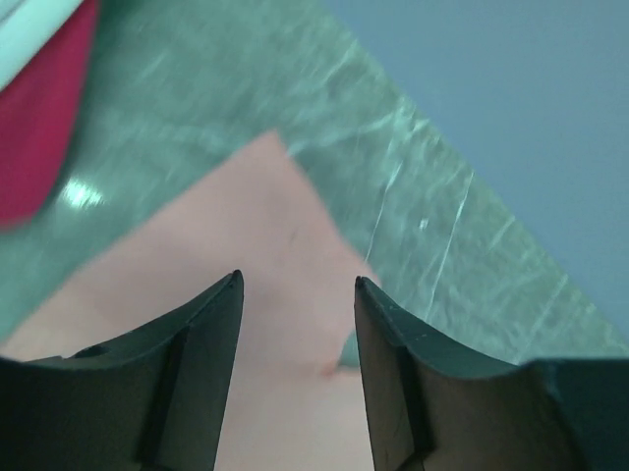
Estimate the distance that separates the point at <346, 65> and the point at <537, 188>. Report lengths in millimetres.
Approximately 243 millimetres
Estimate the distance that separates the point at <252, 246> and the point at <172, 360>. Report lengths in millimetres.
Approximately 225 millimetres
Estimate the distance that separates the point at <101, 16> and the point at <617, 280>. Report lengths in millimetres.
Approximately 608 millimetres
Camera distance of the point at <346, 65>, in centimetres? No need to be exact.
Approximately 34 centimetres
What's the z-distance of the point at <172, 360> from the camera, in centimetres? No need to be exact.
Approximately 8 centimetres
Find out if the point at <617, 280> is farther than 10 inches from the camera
Yes
